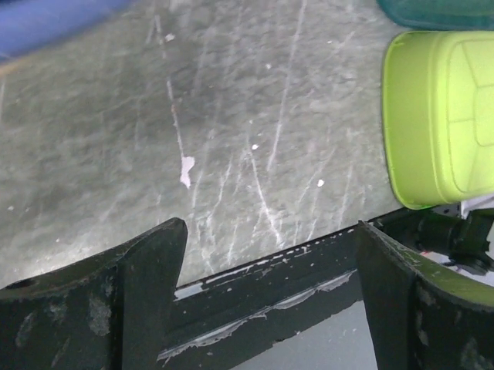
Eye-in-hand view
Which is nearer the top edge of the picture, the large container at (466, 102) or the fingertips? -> The large container at (466, 102) is nearer the top of the picture than the fingertips.
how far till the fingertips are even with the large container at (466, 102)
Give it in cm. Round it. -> About 30 centimeters along the axis.
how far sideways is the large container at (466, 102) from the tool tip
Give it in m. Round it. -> 0.26 meters to the right.
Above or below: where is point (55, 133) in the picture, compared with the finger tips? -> In the picture, point (55, 133) is above the finger tips.
